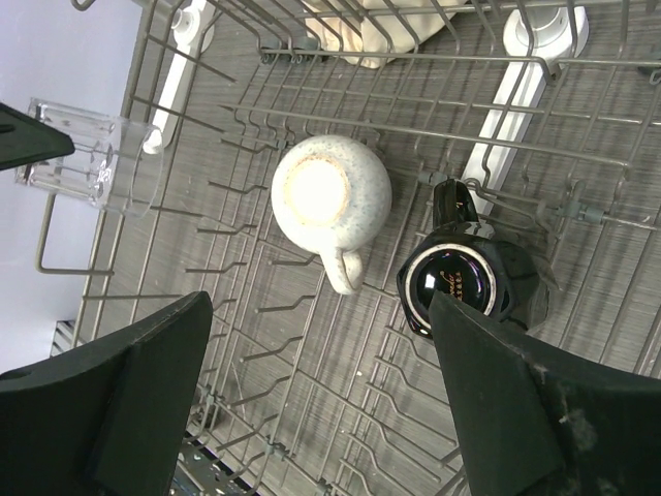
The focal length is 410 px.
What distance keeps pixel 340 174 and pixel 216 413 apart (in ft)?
1.20

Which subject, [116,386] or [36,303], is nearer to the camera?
[116,386]

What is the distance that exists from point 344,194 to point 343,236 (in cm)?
3.1

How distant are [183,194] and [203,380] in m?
0.27

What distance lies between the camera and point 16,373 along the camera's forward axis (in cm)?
7.6

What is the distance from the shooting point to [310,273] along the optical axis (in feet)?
1.49

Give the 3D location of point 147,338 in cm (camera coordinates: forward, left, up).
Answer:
(9.8, 4.3, -2.1)

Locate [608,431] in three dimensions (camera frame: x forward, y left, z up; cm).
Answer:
(5.7, -4.0, -2.5)

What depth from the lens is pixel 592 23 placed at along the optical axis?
0.31m

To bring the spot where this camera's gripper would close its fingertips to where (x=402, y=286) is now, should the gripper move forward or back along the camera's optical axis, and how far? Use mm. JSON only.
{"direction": "forward", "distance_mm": 71}

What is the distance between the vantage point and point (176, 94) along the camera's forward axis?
1.943ft

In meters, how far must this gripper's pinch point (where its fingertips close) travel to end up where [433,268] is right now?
0.09

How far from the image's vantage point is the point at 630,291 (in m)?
0.28

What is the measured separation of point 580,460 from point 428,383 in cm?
31.9

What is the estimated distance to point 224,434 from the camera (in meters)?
0.51

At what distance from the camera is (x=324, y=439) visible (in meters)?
0.43

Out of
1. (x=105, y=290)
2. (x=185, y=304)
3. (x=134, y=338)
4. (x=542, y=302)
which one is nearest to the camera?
(x=134, y=338)

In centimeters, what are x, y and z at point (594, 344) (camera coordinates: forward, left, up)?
(29.9, -20.1, -6.8)

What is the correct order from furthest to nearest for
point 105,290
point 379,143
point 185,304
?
point 105,290 > point 379,143 > point 185,304

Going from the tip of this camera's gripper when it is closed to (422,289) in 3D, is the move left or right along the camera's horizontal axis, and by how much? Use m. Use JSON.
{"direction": "right", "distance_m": 0.054}

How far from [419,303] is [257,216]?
330 mm

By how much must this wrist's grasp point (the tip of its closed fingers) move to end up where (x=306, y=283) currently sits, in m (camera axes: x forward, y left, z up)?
(0.307, 0.019, -0.017)

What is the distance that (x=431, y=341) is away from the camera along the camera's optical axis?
21.8cm

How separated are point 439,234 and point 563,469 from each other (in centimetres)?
15.8

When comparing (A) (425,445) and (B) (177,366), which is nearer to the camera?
(B) (177,366)

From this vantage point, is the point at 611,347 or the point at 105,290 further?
the point at 105,290

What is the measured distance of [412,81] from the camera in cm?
39.7
